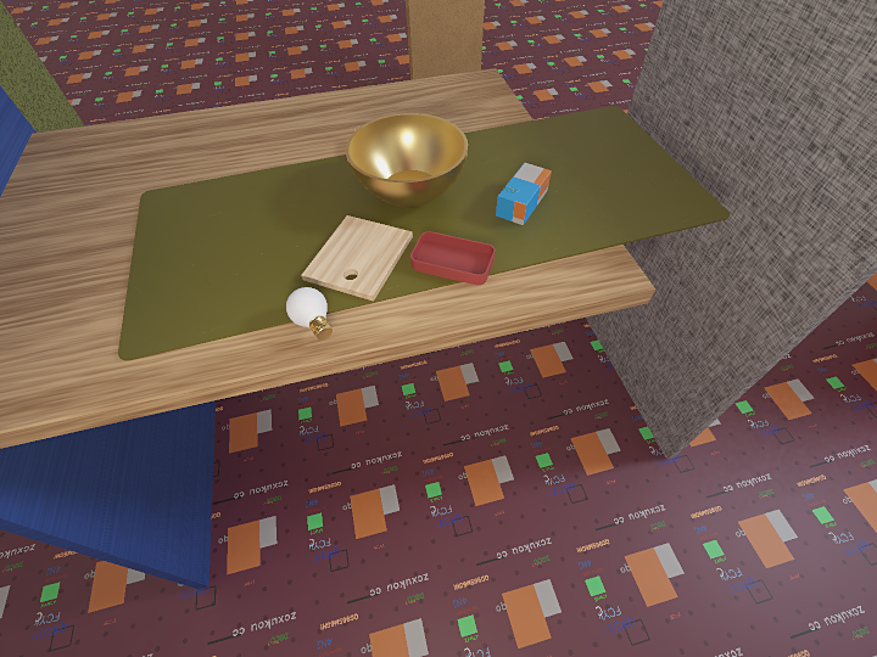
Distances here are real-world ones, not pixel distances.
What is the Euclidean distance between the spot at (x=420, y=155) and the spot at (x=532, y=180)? 152 mm
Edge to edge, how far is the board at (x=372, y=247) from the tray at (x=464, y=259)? 14 mm
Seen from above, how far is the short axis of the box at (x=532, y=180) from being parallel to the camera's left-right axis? 32 degrees
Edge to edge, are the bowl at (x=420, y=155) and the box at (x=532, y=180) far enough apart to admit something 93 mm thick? no
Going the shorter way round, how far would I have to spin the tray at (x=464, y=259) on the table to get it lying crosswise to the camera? 19 degrees
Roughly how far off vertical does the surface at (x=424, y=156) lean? 39 degrees
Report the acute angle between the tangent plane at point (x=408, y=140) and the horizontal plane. 61 degrees
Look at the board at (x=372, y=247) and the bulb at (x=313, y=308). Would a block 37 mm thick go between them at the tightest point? no
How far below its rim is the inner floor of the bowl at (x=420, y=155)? 58 mm
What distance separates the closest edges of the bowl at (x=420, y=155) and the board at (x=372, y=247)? 27 mm
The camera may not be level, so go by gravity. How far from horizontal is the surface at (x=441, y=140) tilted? 67 degrees
